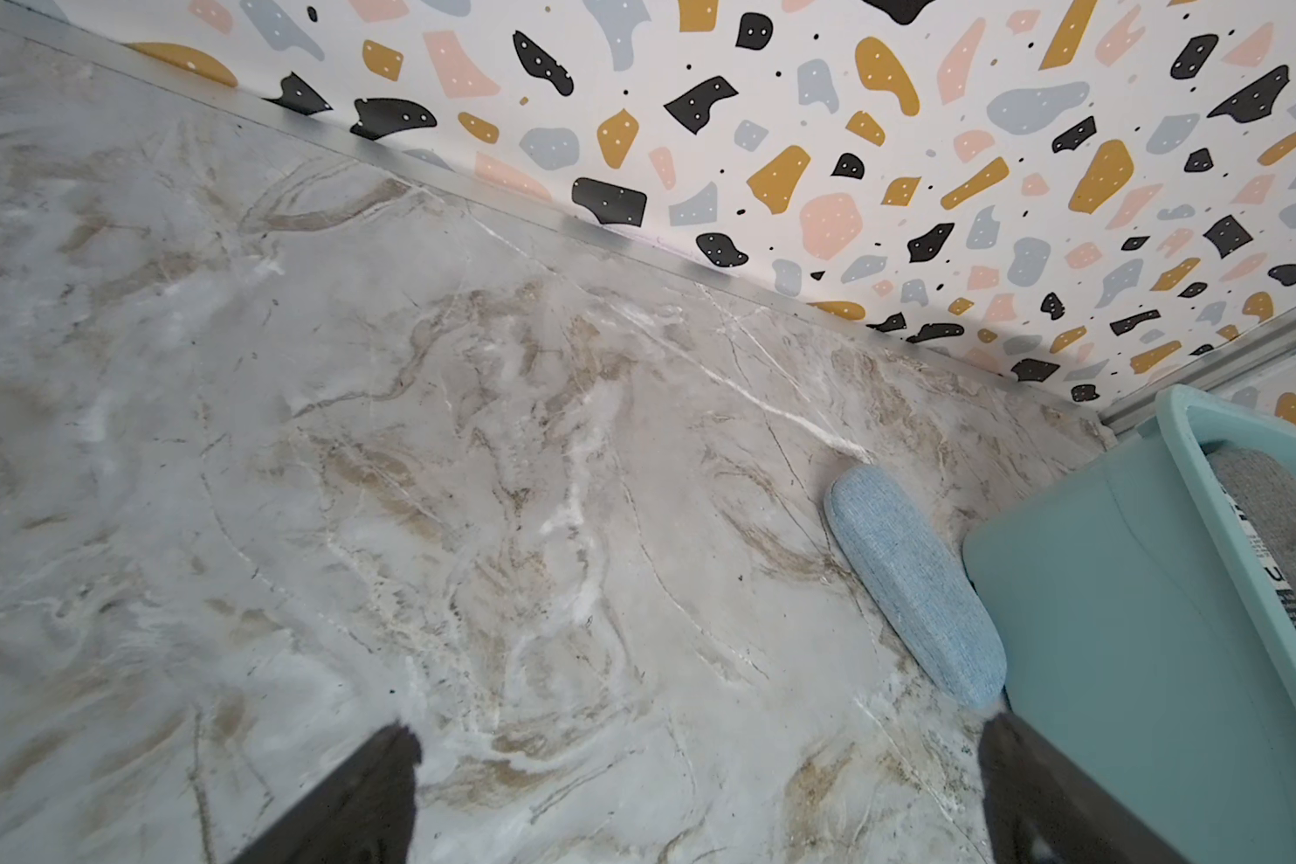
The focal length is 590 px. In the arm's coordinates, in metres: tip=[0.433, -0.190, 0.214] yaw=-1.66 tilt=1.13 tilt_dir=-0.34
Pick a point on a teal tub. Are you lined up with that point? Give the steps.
Teal tub: pixel (1161, 674)
Where the gripper would land if lowered vertically: (464, 808)
Offset right in the picture ≈ 0.321 m
Offset up in the picture ≈ 0.059 m
Picture right, in the arm's axes = (cos(yaw), sin(yaw)) = (cos(-1.66), sin(-1.66)) = (-0.089, -0.996)
Picture up, in the arm's axes = (-sin(yaw), cos(yaw)) = (0.996, -0.089)
Move = offset right × picture right + offset up × picture up = 0.321 × (-0.089, -0.996) + 0.059 × (0.996, -0.089) = (0.030, -0.325) m
New position = tip + move = (0.433, -0.190) + (0.030, -0.325) = (0.463, -0.515) m
Length of the move = √(0.030² + (-0.325)²) = 0.326 m
Lined up (within 0.02 m)? 0.326 ≥ 0.02, so no
